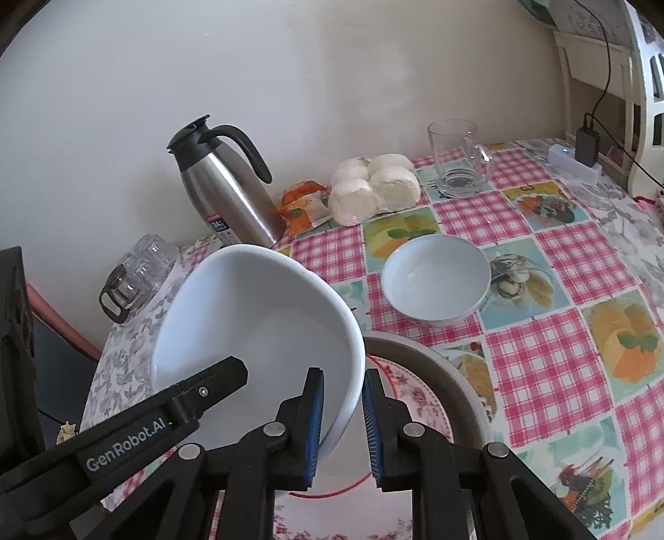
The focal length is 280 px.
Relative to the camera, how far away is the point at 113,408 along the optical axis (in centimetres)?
39.7

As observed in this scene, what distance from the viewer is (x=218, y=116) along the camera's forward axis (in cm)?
51.0

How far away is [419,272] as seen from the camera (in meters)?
0.305

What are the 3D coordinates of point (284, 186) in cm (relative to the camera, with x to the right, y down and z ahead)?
(-11.3, -20.1, 63.8)

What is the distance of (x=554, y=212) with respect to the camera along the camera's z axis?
1.030 feet

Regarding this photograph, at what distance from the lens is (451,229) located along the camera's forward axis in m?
0.368

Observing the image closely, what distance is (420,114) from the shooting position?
0.512 m

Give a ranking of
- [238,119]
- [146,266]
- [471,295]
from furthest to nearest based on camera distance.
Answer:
[146,266] > [238,119] > [471,295]

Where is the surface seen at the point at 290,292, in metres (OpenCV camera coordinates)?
(-0.022, 0.012, 0.144)

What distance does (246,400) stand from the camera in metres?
0.147

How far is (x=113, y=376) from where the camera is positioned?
46.6cm

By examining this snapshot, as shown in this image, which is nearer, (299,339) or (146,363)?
(299,339)

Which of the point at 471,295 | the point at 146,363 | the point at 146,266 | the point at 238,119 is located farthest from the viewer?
the point at 146,266

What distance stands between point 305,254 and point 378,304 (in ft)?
0.561

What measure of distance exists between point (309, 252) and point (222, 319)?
0.309 metres

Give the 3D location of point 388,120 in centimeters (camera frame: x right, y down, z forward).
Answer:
(11.7, -32.3, 53.0)

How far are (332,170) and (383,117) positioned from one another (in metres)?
0.170

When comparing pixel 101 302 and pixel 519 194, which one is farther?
pixel 101 302

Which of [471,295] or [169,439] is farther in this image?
[471,295]

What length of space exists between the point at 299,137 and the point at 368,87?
0.604 ft

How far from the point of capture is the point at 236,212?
0.456 meters

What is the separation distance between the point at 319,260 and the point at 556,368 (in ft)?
1.163

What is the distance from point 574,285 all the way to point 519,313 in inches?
3.55
